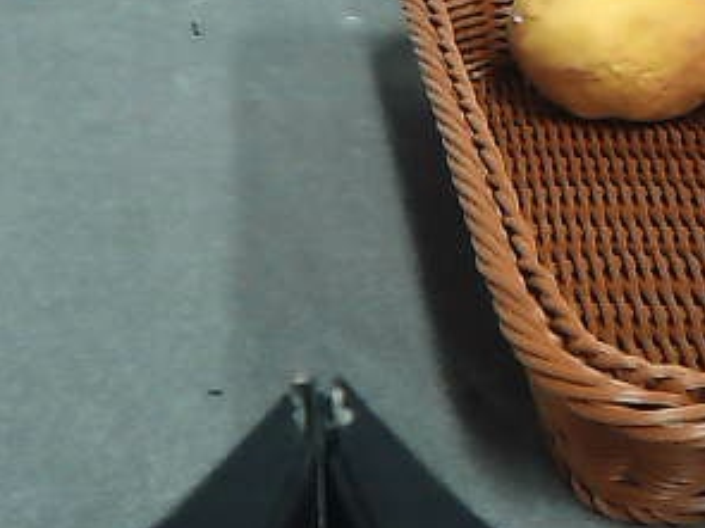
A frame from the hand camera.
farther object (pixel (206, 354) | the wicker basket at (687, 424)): Pixel (206, 354).
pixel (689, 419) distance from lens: 23.2 centimetres.
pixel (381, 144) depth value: 41.5 centimetres.
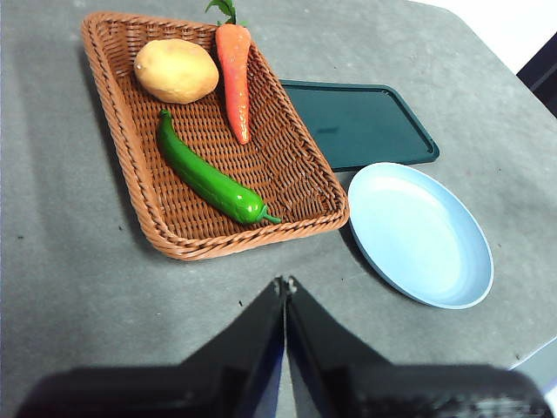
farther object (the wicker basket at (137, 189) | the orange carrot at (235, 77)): The orange carrot.
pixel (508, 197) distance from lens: 62.9 centimetres.
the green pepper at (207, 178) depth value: 35.7 centimetres.
